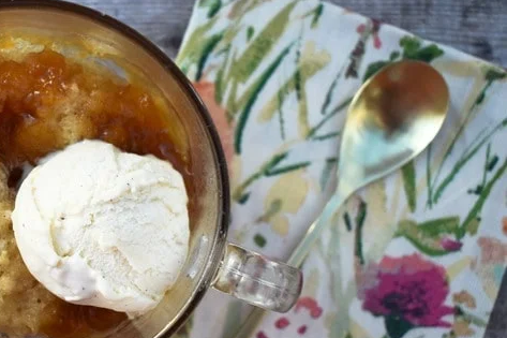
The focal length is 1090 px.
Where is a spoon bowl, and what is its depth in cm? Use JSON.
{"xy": [390, 122], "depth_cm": 31.9}
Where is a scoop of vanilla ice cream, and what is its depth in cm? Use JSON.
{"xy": [104, 226], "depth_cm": 26.6}
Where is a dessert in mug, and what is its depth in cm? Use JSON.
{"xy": [32, 191], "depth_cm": 27.1}
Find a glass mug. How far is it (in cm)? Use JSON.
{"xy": [137, 329], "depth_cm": 28.4}
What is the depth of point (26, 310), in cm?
27.9
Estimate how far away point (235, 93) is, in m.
0.32
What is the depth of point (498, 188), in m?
0.32
